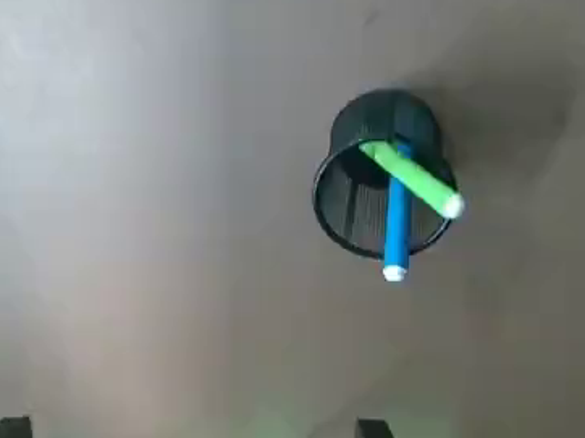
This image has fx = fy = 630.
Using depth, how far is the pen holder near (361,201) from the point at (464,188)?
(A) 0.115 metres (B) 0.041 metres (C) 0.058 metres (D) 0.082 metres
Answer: D
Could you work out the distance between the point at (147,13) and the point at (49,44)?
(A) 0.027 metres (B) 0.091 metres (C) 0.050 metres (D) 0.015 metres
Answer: B
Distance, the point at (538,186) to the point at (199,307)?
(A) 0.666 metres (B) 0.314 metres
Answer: B
